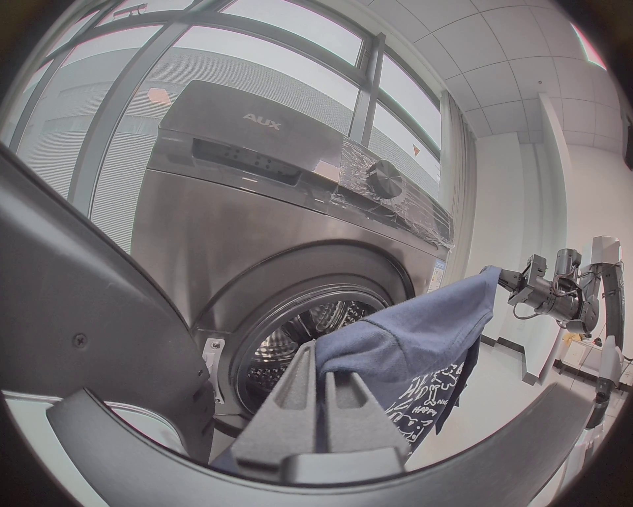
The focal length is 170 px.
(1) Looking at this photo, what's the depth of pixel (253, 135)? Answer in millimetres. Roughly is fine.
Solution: 151
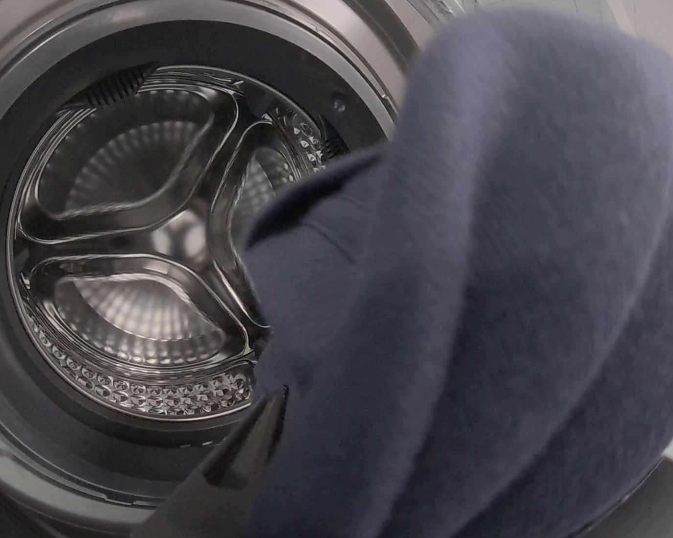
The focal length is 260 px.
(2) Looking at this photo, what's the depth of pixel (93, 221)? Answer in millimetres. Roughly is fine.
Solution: 252
